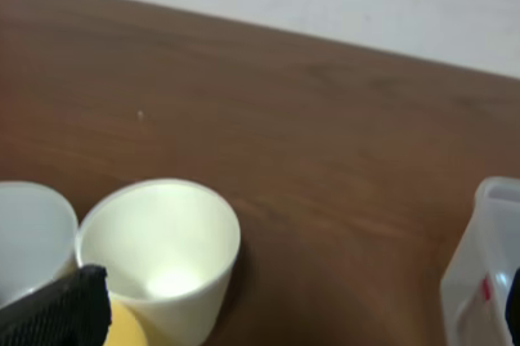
the white cup at column 158, row 234 offset from fingertips along pointing direction: 0.134 meters
side shift to align with the white cup at column 158, row 234: 0.087 meters to the left
